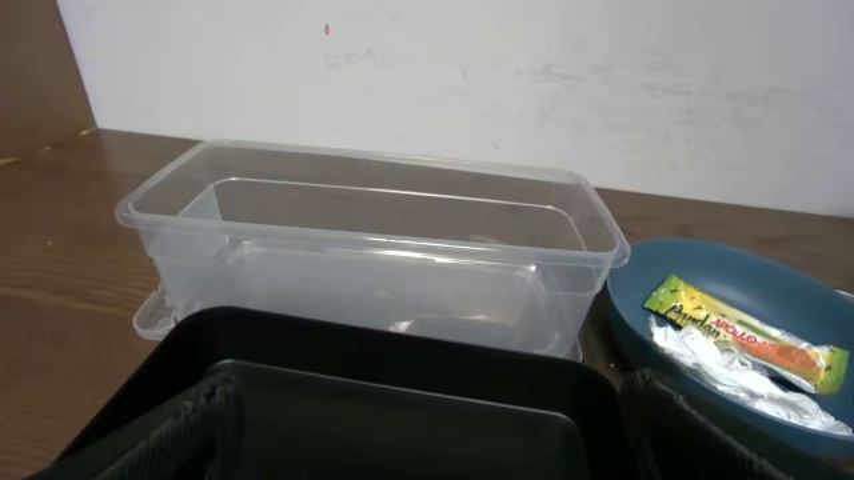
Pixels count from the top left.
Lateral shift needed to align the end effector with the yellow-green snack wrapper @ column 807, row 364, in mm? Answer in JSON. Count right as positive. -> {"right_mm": 276}
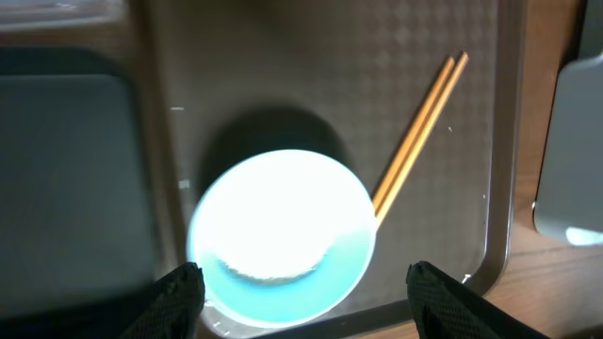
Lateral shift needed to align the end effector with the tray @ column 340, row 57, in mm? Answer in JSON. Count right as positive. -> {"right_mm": 28}
